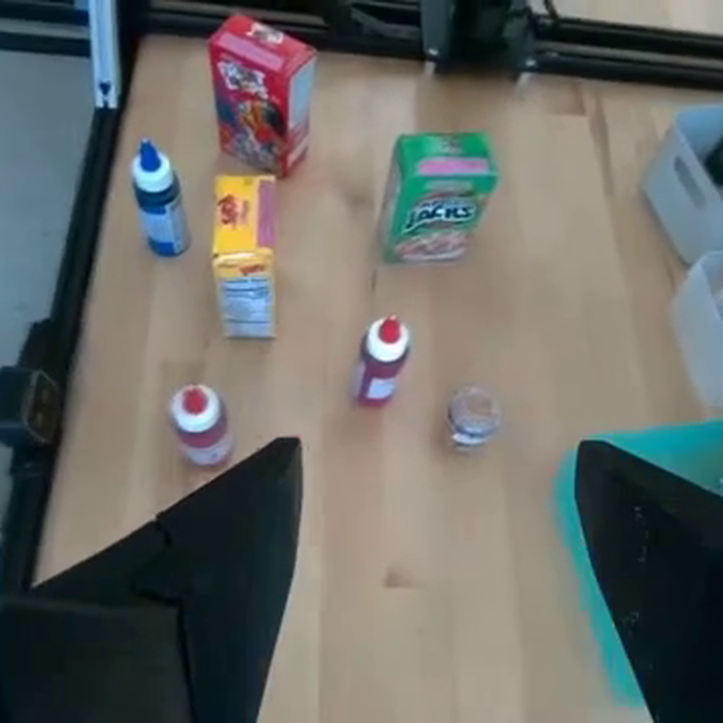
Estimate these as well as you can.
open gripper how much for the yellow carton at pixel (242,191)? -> 37mm
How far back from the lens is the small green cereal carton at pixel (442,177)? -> 486mm
